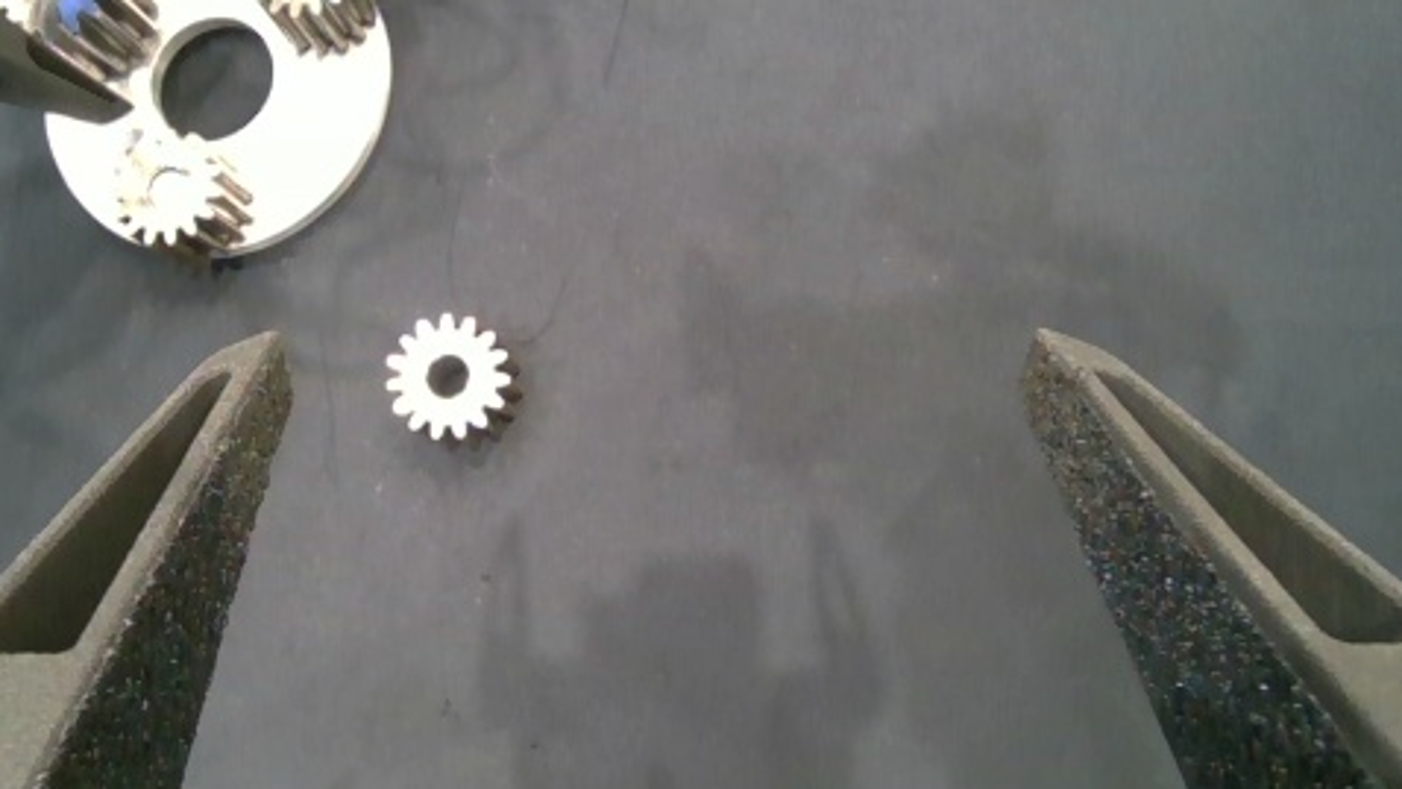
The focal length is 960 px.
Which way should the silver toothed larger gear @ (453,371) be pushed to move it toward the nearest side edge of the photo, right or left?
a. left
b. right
a

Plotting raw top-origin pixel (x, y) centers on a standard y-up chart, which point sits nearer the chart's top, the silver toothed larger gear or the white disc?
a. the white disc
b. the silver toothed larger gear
b

